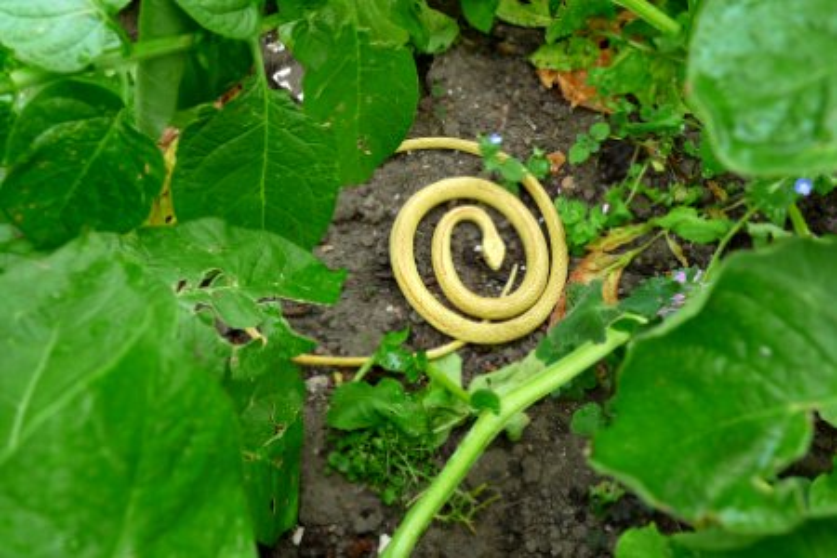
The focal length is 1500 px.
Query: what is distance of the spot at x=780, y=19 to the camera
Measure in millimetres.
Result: Roughly 505mm.
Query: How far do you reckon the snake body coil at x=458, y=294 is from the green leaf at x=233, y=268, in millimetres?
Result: It comes to 294mm.
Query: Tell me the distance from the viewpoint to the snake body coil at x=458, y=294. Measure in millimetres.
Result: It's about 968mm away.
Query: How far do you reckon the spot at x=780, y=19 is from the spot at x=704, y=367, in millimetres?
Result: Close to 122mm.
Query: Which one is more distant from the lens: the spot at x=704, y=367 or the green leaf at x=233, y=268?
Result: The farther one is the green leaf at x=233, y=268.
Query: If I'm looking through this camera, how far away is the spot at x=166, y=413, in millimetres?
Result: About 503mm from the camera.
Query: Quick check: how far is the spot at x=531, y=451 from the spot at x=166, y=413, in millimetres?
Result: About 431mm apart.
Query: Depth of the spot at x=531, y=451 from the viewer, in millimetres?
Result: Looks like 903mm.
